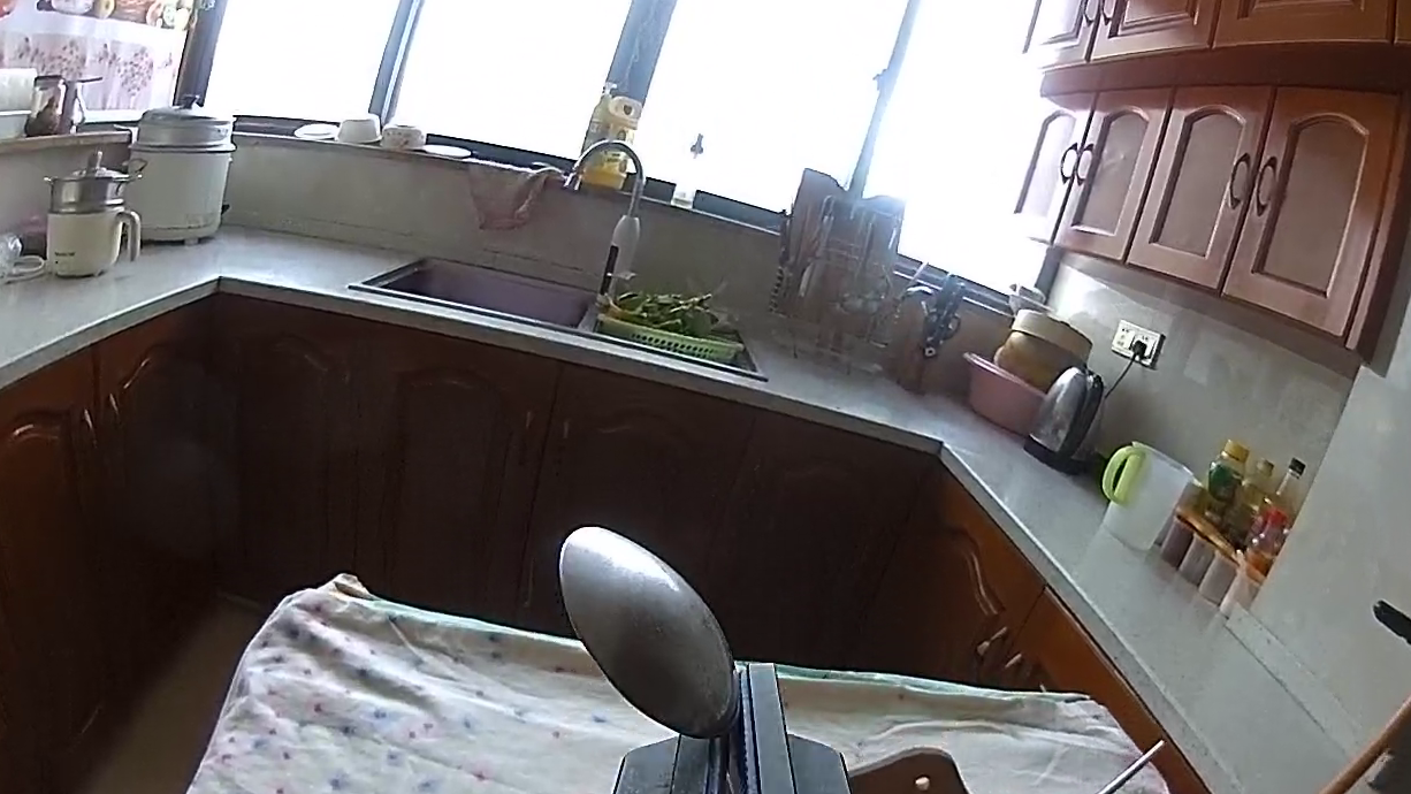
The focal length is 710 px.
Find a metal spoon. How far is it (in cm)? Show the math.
Position in the image: (645, 624)
Endpoints: (602, 670), (695, 592)
Apparent size = √((695 - 602)² + (670 - 592)²) = 121 px
Actual size ≈ 1.7 cm
Distance from the camera = focal length × actual size / apparent size = 710 × 1.7 / 121 = 10.0 cm
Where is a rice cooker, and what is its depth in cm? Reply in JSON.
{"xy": [178, 157], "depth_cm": 106.6}
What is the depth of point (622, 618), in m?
0.094
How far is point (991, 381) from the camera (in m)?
1.607
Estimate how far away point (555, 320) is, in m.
1.482
